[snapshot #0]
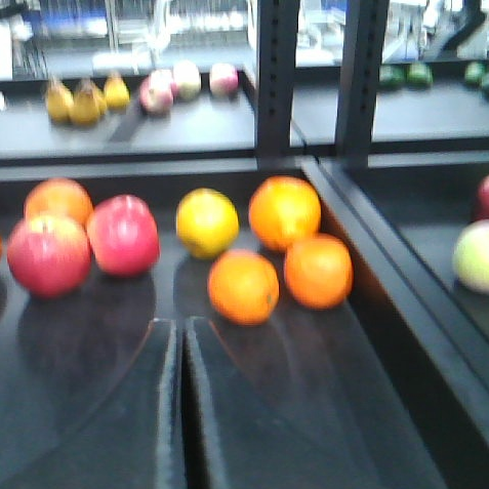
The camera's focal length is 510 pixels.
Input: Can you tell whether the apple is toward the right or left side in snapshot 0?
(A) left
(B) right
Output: (A)
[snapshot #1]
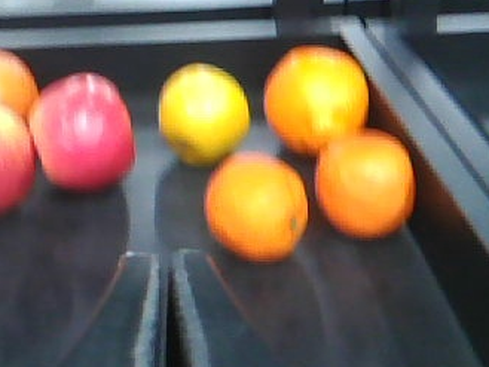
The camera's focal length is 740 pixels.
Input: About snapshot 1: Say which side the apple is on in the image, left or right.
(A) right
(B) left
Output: (B)
